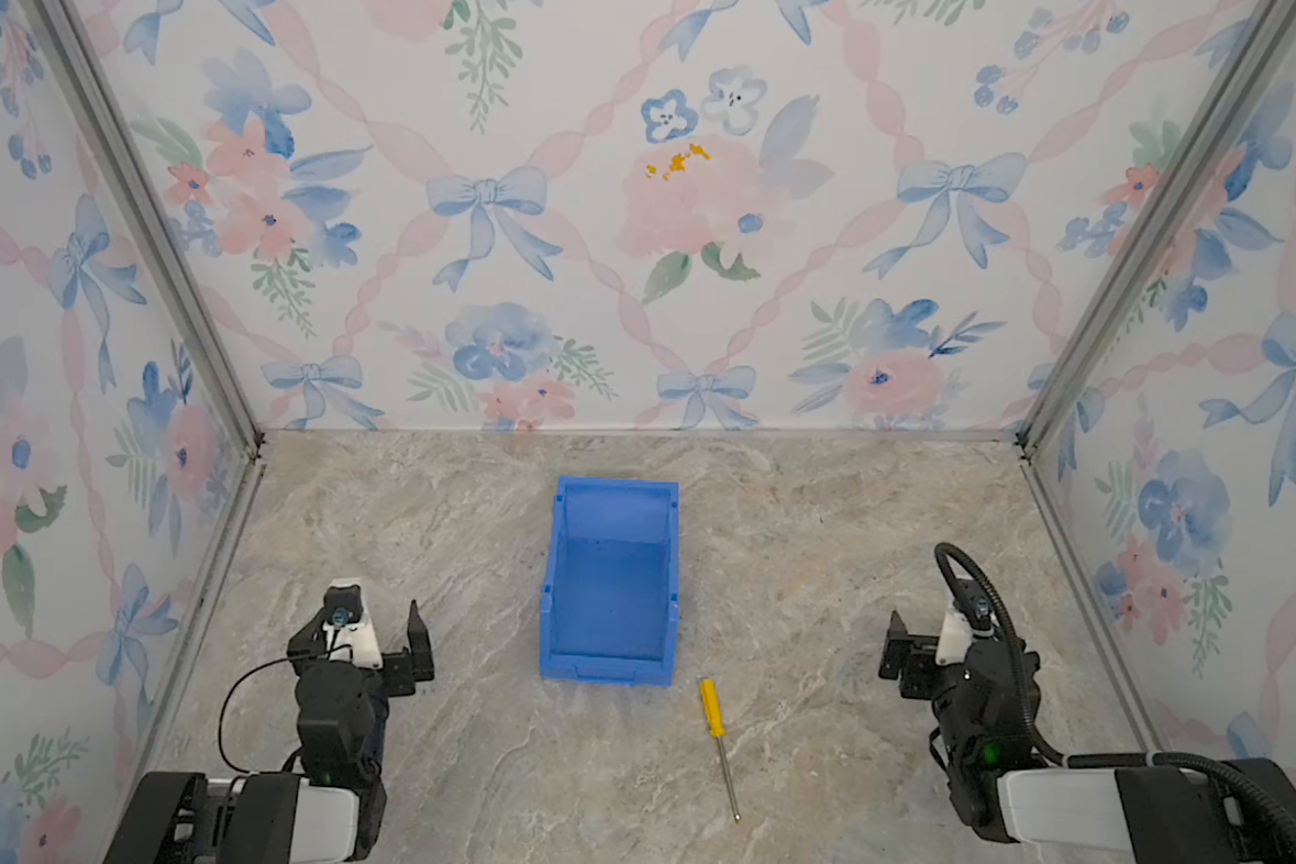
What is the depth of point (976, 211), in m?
0.987
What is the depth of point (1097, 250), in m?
1.021
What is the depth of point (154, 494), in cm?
102.2
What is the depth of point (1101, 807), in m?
0.562
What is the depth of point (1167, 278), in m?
0.979
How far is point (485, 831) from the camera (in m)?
0.867
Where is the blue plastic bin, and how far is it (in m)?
(613, 580), 1.072 m
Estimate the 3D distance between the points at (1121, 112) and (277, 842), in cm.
106.4
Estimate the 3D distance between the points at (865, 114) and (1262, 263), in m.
0.431
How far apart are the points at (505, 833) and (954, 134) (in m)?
0.910
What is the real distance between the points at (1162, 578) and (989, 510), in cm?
21.7
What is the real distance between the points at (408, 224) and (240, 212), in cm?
19.8
